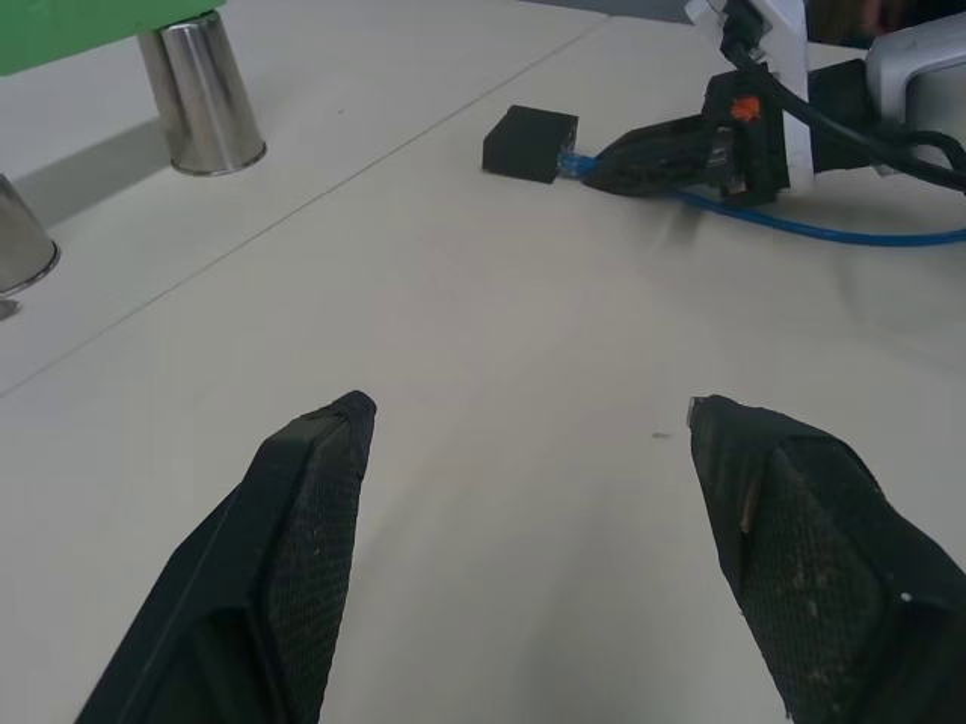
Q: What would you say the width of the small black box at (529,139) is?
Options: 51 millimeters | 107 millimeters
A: 51 millimeters
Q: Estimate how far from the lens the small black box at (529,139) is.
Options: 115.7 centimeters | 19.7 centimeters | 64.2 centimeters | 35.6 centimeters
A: 35.6 centimeters
